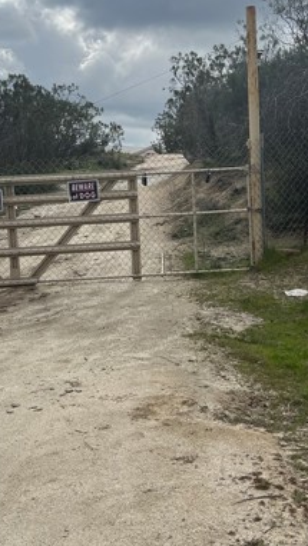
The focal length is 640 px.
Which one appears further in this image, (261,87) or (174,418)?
(261,87)

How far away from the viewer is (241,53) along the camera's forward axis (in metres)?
18.8

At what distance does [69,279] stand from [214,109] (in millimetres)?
9319

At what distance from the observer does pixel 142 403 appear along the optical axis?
4.68m

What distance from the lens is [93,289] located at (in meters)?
9.01

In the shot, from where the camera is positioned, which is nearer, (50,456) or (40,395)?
(50,456)

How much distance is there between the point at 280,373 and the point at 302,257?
4.18 m

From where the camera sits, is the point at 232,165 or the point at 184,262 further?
the point at 232,165

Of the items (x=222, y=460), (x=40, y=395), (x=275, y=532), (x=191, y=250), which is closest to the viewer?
(x=275, y=532)

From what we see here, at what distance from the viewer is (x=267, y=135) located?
1063cm

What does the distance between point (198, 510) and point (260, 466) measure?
1.91ft

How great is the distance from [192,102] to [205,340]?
13.1 meters

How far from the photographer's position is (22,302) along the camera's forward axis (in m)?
8.60

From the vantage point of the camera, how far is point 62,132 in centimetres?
2629

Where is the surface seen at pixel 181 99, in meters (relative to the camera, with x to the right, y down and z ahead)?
(0.93, -5.91, 21.35)

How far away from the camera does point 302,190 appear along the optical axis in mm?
10319

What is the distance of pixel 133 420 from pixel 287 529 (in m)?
1.49

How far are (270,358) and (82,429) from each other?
210 cm

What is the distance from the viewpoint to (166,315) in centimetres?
732

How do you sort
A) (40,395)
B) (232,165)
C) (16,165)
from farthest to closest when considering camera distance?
(16,165), (232,165), (40,395)

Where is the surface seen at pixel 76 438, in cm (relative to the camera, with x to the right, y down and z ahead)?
(-49, 104, 418)

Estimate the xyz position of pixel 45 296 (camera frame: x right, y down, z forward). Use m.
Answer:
(-1.48, 0.31, 8.77)

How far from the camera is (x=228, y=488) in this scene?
345 centimetres
